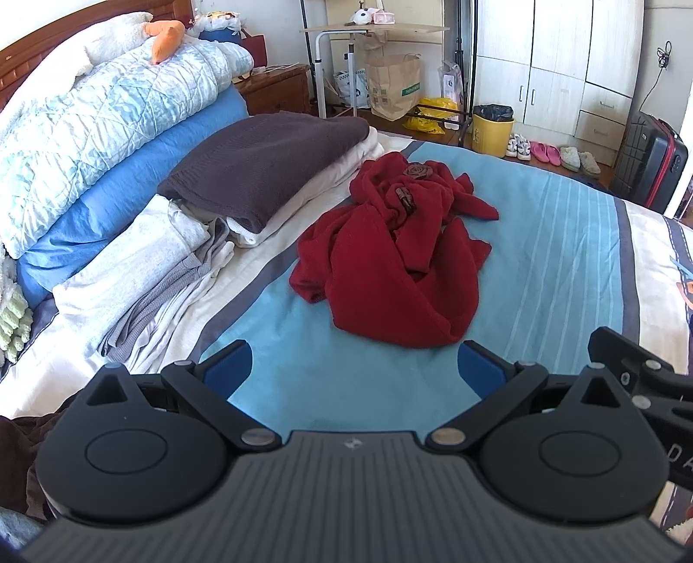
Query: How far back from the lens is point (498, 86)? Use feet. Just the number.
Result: 4.9
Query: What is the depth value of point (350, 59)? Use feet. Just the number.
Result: 5.0
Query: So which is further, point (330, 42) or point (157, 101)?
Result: point (330, 42)
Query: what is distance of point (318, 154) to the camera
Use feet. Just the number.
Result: 1.7
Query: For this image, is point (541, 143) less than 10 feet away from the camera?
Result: yes
